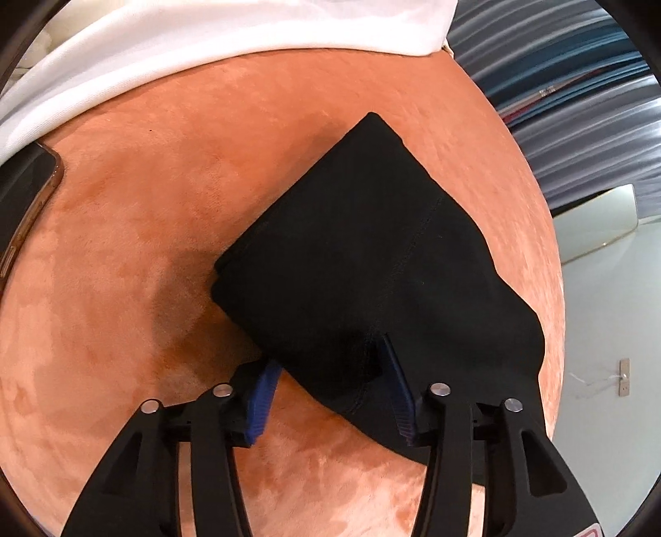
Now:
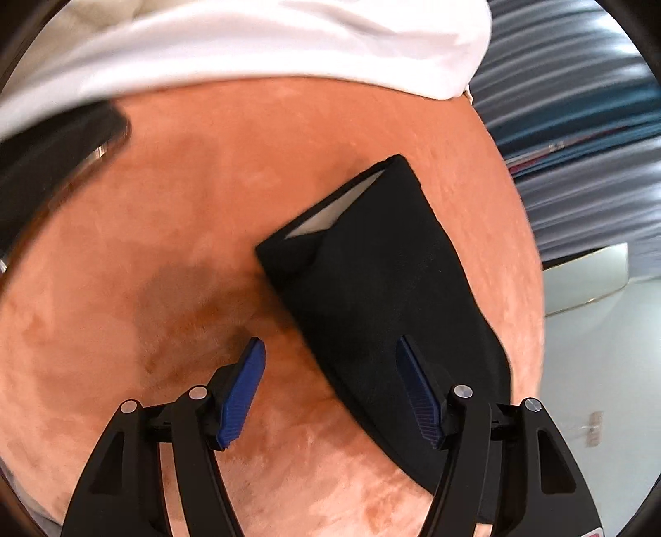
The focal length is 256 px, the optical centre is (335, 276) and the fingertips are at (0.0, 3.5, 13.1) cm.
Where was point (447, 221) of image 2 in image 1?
[448, 181]
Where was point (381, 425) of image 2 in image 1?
[379, 429]
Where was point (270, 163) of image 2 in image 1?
[226, 155]
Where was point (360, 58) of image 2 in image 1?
[319, 23]
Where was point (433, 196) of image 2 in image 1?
[428, 156]
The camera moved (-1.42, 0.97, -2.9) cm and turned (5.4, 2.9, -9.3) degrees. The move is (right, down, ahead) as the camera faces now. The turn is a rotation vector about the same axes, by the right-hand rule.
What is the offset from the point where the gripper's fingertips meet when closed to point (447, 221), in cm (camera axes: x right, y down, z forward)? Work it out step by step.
Same point in image 1: (448, 181)
Lens distortion: too large to triangulate
Estimated depth ≈ 31.1 cm
Right of the camera ≈ 14.8 cm
Down from the camera ≈ -7.3 cm
From the fingertips = (right, down, depth) − fingertips = (14.8, -7.3, 31.1) − (0.0, 3.5, 13.1) = (14.8, -10.8, 18.0) cm
Between the fingers? no
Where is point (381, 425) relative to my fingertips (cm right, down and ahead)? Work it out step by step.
Same point in image 1: (379, 429)
Lens distortion: too large to triangulate
Estimated depth ≈ 16.1 cm
Right of the camera ≈ 3.3 cm
Down from the camera ≈ 10.8 cm
From the fingertips = (right, down, depth) − fingertips = (3.3, 10.8, 16.1) − (0.0, 3.5, 13.1) = (3.3, 7.3, 3.0) cm
Between the fingers? no
